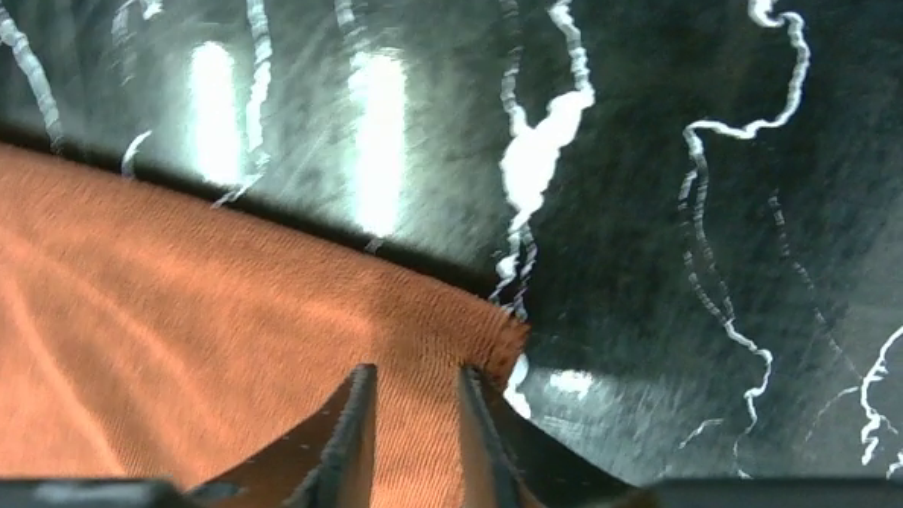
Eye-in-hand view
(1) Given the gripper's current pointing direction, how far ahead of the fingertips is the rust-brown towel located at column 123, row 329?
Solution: 3.0 centimetres
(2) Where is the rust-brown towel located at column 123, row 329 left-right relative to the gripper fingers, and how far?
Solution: Left: 9.0 centimetres
